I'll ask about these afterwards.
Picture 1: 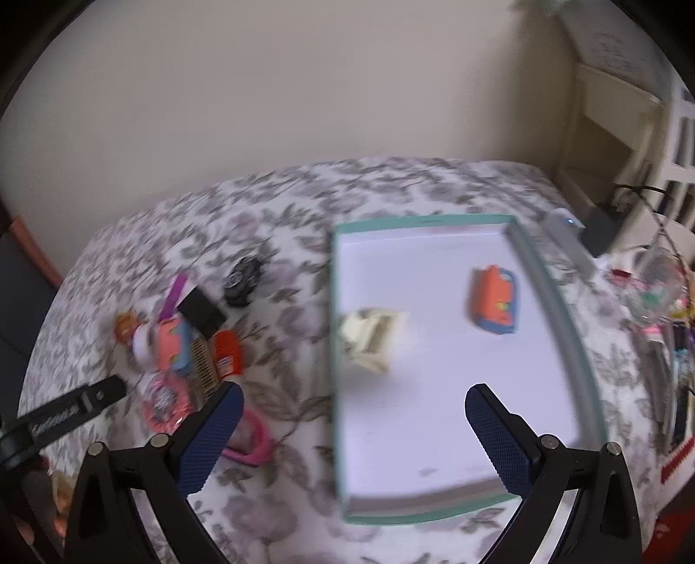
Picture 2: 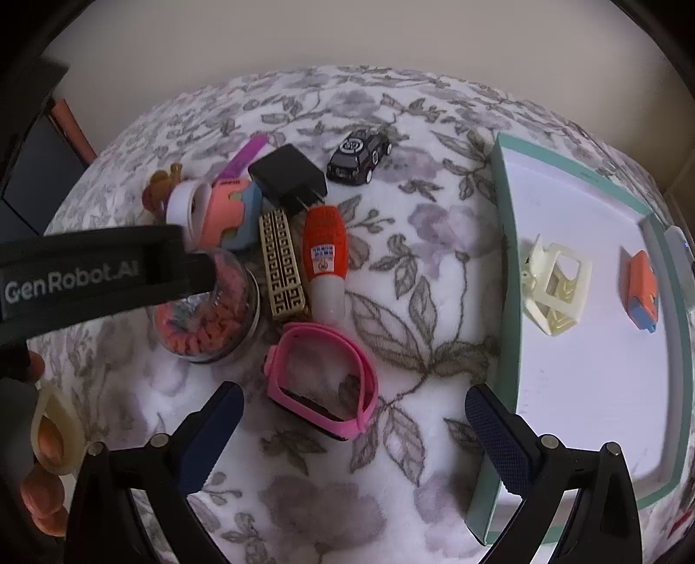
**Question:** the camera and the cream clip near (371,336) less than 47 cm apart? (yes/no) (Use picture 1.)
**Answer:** Yes

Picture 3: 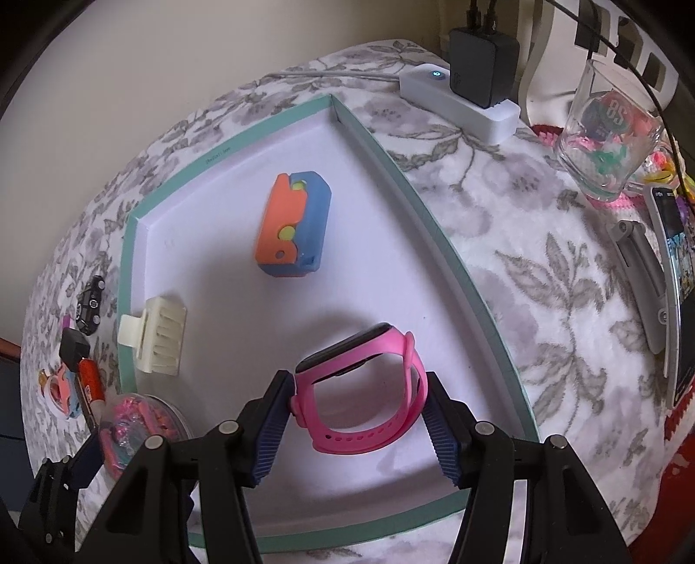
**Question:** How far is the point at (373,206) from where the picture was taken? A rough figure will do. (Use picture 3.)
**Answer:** Around 16 cm

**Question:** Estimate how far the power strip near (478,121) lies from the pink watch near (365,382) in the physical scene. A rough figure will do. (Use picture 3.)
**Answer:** Around 21 cm

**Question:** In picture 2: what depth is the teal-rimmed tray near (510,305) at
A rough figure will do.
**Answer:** Around 13 cm

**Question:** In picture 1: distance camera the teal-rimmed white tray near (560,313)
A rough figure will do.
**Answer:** Around 21 cm

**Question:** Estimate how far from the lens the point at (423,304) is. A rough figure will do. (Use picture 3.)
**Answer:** Around 14 cm

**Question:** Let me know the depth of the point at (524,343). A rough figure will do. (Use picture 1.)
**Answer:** Around 22 cm

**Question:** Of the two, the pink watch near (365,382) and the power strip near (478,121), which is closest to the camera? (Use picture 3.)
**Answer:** The pink watch

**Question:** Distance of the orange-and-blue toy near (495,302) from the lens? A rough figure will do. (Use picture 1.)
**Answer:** Around 22 cm

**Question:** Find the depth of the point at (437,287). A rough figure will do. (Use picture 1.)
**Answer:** Around 26 cm

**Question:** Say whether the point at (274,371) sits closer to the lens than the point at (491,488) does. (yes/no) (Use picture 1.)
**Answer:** No

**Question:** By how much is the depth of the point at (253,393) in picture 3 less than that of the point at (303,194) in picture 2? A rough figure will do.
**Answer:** 3 cm

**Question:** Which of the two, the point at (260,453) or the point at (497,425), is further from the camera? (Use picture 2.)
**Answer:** The point at (260,453)

